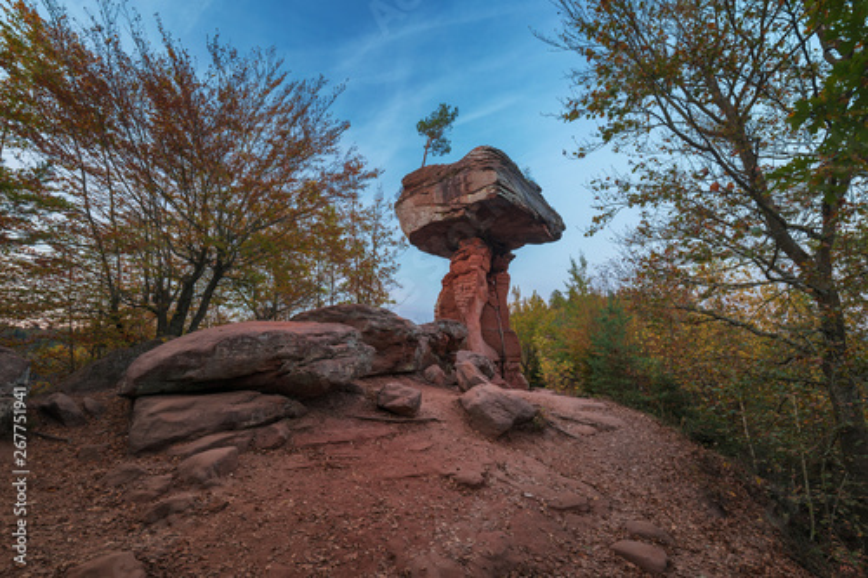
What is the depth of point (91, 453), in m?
4.42
